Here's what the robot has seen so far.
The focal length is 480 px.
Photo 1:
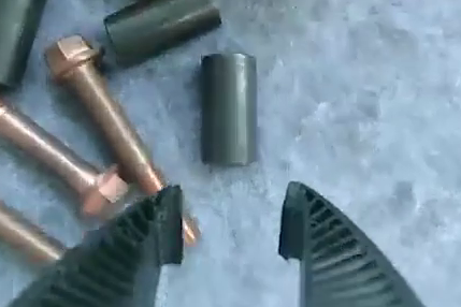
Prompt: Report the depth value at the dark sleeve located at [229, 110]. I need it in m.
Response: 0.155

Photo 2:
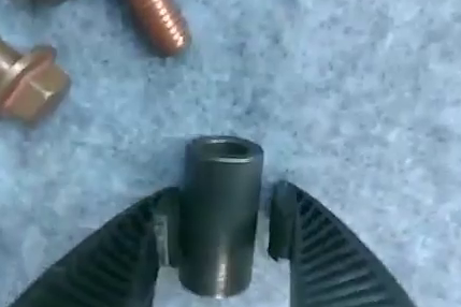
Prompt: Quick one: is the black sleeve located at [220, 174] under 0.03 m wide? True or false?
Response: true

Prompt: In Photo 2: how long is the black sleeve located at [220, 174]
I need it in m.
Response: 0.037

